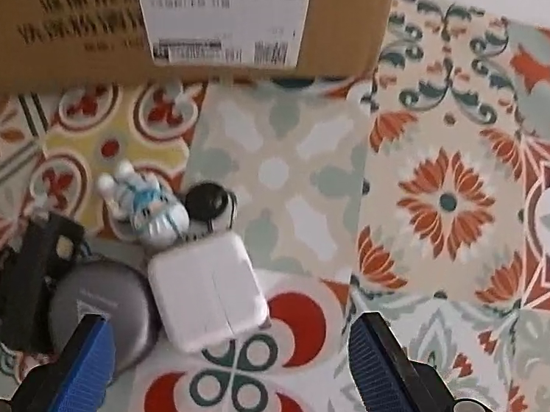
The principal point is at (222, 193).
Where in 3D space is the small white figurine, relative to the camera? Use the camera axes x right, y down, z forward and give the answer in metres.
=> (-0.042, -0.002, 0.206)
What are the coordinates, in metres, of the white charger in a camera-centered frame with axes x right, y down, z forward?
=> (-0.009, 0.038, 0.185)
